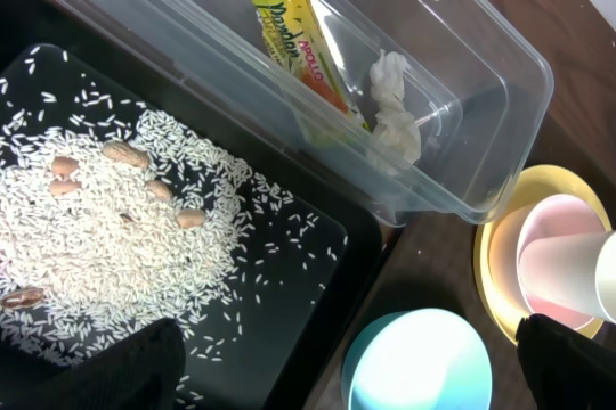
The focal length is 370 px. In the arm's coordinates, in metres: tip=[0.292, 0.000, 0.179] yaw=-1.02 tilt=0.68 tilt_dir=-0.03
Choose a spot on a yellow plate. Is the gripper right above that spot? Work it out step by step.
Yellow plate: pixel (544, 180)
Going straight down, the gripper lands at: (240, 274)
Offset right in the image ≈ 0.288 m
Offset up in the image ≈ 0.087 m
Image right, in the arm's axes = (cos(yaw), sin(yaw)) = (cos(-1.02), sin(-1.02)) = (0.523, -0.852)
Image up, in the arm's axes = (-sin(yaw), cos(yaw)) = (0.852, 0.523)
Move = offset right * image right + offset up * image up = 0.288 * (0.523, -0.852) + 0.087 * (0.852, 0.523) = (0.225, -0.200) m
New position = tip + move = (0.292, 0.000) + (0.225, -0.200) = (0.517, -0.200) m
Length of the move = sqrt(0.225^2 + (-0.200)^2) = 0.301 m
Lined up (within 0.02 m)? 0.301 >= 0.02, so no
